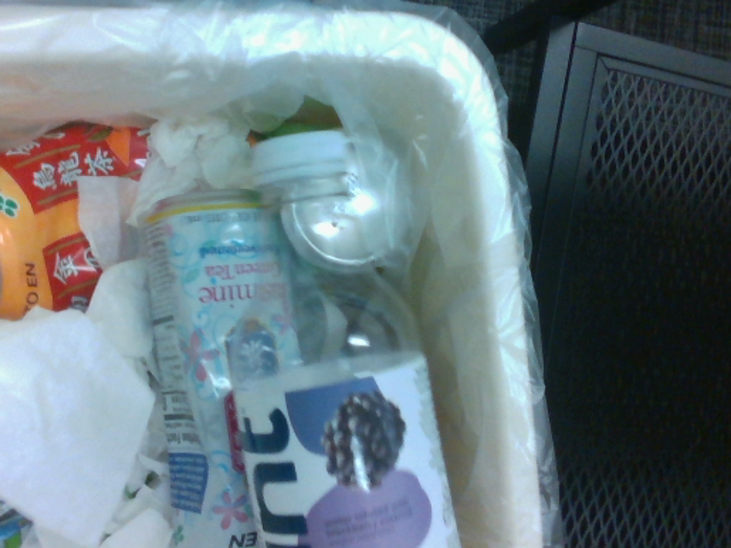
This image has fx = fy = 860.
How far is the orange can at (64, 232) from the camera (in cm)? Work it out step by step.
Actual size ≈ 6.4 cm
Edges: (32, 144), (89, 298)
Size in pixels = √((89 − 32)² + (298 − 144)²) = 164 px
Depth = focal length × actual size ÷ size in pixels = 860 × 6.4 ÷ 164 = 33.6 cm
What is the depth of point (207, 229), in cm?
31.3
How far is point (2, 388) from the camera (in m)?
0.285
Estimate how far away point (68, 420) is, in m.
0.294
